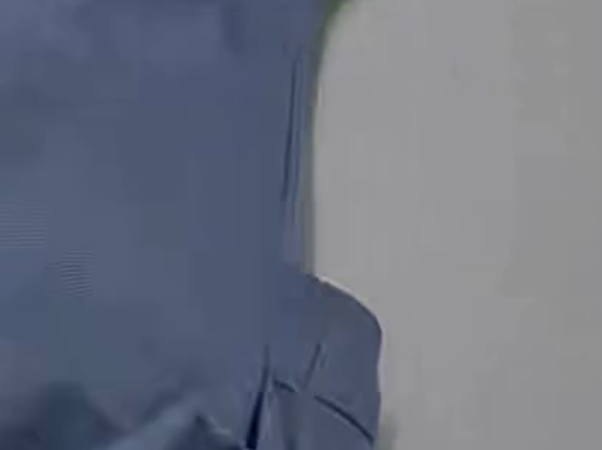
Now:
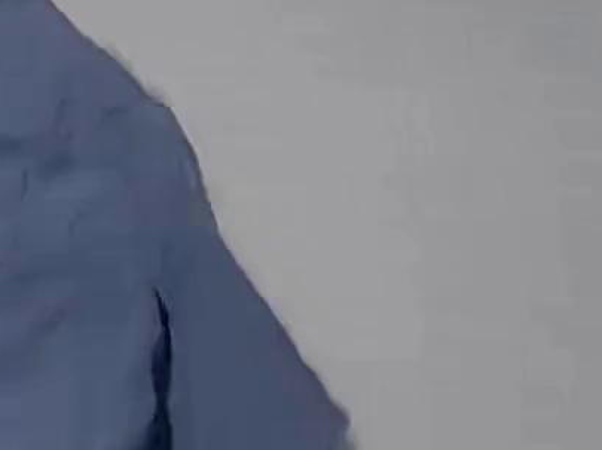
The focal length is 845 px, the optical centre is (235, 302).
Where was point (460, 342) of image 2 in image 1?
out of view
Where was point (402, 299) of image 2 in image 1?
out of view
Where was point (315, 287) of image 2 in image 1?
out of view
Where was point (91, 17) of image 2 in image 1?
out of view
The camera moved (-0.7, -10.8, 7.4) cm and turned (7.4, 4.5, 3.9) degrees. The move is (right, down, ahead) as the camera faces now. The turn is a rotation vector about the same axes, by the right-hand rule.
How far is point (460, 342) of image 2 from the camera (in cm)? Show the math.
Match in image 1: out of view, so can't triangulate
Depth by eye ≈ 22.9 cm
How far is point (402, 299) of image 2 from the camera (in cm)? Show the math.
Match in image 1: out of view, so can't triangulate
Depth by eye ≈ 24.1 cm
